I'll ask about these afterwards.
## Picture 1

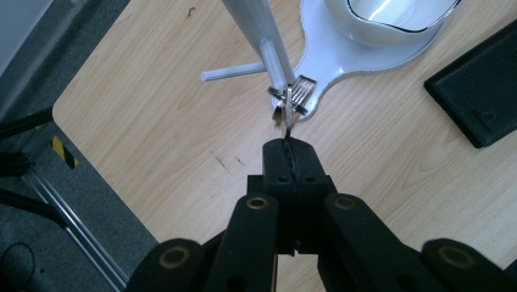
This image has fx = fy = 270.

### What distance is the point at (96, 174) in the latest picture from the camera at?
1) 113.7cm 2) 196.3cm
1

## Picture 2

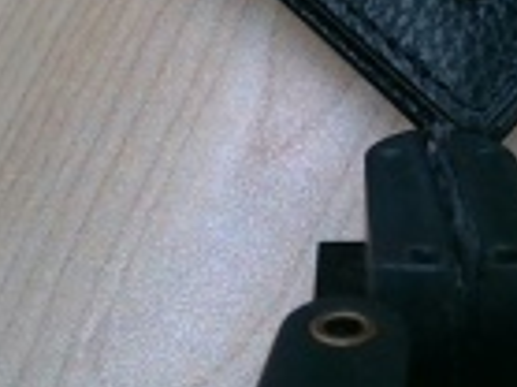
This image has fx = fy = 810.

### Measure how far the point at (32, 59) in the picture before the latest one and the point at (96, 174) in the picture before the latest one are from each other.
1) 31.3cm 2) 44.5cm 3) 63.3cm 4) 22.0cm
3

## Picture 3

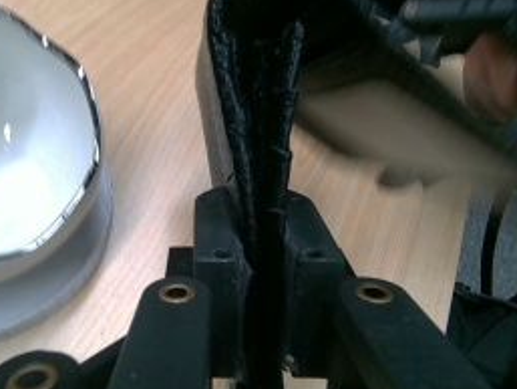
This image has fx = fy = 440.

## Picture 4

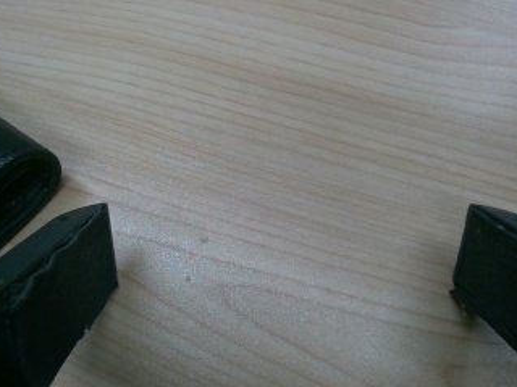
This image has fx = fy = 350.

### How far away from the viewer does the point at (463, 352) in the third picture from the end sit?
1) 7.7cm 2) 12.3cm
1

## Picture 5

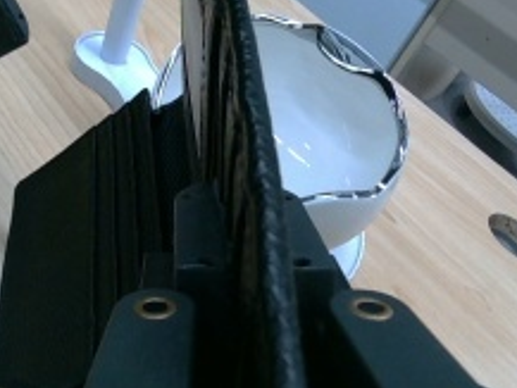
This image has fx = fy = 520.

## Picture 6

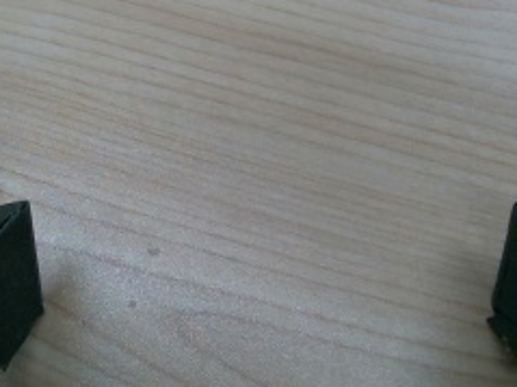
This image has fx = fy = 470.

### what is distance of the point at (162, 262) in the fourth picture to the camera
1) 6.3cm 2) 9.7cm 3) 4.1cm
2

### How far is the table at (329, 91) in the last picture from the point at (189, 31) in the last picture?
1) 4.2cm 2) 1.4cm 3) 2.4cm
1

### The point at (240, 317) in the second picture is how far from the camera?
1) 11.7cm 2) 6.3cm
1

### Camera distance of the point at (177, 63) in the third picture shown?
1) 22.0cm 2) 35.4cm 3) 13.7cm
2

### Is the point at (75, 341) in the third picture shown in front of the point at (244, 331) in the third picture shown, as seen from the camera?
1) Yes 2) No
2

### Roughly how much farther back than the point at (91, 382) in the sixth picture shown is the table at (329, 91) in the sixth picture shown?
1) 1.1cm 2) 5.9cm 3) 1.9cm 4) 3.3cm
4

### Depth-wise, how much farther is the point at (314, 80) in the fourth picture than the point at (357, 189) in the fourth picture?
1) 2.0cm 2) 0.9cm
1

